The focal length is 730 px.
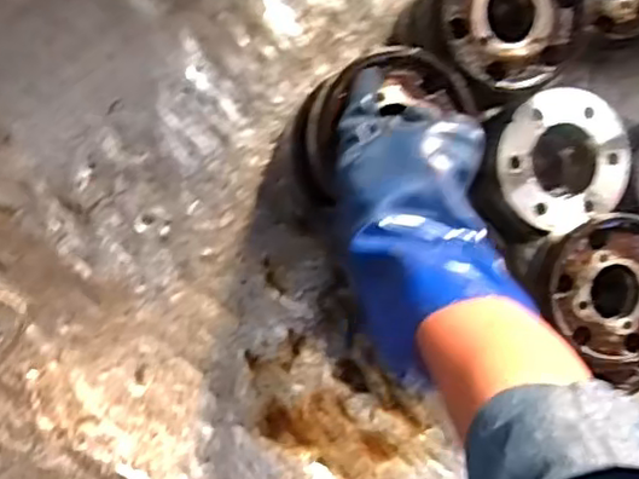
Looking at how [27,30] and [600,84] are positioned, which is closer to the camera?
[27,30]

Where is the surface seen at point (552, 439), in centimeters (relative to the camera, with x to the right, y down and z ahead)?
(8.8, 7.9, 29.2)

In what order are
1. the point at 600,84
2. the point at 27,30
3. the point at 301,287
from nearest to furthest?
1. the point at 27,30
2. the point at 301,287
3. the point at 600,84

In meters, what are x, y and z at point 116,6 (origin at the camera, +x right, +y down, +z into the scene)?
(-0.166, -0.183, 0.599)

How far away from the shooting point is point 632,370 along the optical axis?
66.2cm

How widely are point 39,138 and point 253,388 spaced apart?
0.895 ft

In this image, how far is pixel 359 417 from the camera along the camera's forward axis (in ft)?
2.113

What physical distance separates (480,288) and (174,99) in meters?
0.295

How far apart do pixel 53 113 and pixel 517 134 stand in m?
0.377

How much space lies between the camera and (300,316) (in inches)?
25.24

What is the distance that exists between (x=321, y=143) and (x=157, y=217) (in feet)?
0.470

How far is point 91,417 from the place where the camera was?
1.836 ft

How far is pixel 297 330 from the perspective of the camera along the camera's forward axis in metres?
0.639

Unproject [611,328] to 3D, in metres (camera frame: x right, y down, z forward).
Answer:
(0.228, 0.077, 0.627)

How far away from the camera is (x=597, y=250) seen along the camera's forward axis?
62.5 centimetres

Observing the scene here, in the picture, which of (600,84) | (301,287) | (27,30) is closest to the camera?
(27,30)

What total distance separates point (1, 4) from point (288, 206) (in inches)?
10.98

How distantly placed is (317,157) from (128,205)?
0.155m

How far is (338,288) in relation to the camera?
64.9cm

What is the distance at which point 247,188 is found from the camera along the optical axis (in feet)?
2.076

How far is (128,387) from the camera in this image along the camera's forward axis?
0.581 meters

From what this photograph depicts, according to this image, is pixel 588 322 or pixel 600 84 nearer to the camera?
pixel 588 322
